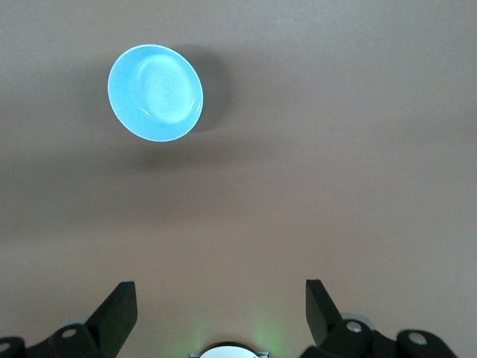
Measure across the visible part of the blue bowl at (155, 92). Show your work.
Real size ≈ 12.0 cm
Edges: (119, 57), (191, 129)
Apparent size = √((191 − 119)² + (129 − 57)²) = 102 px
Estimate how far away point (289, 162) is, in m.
0.447
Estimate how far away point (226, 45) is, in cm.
37.5
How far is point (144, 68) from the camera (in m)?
0.386
